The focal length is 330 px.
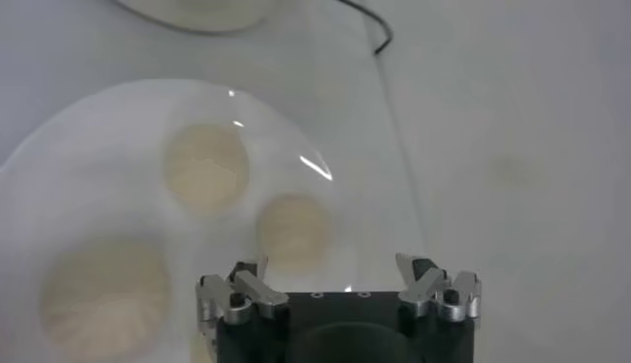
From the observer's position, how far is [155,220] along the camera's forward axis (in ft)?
0.907

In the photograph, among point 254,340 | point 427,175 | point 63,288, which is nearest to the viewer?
point 254,340

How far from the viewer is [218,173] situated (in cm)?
31.9

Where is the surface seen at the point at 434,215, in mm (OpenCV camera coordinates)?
(181, 44, 506)

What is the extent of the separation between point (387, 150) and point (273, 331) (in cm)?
40.0

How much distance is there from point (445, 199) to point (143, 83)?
41.9 cm

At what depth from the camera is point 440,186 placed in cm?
49.8

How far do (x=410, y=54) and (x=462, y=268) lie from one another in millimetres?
344

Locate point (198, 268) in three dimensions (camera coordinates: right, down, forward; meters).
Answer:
(-0.106, 0.072, 0.288)

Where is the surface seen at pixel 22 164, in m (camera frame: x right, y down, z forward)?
(-0.202, -0.016, 0.220)

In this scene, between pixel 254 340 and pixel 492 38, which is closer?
pixel 254 340

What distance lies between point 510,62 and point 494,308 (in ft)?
1.089

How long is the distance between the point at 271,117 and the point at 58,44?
19.3cm

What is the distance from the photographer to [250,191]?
33.7cm

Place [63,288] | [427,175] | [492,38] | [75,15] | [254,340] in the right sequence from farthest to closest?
[427,175] → [492,38] → [75,15] → [63,288] → [254,340]

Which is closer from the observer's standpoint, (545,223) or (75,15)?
(75,15)

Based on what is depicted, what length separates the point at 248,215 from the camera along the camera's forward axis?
32.9 centimetres

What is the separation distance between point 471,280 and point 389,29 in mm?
505

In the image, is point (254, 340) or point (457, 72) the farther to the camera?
point (457, 72)

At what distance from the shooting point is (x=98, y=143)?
0.840ft

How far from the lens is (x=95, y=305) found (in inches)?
9.32

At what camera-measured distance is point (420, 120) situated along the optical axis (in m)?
0.516

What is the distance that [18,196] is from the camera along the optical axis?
0.714 feet
